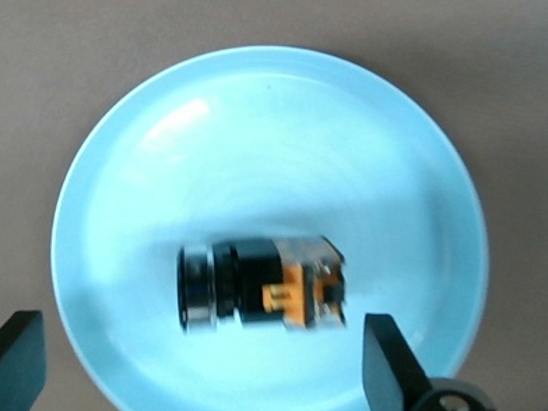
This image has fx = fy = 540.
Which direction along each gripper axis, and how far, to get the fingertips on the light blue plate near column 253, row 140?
Right: 0.7 in, up: 2.2 in, forward: 3.0 in.

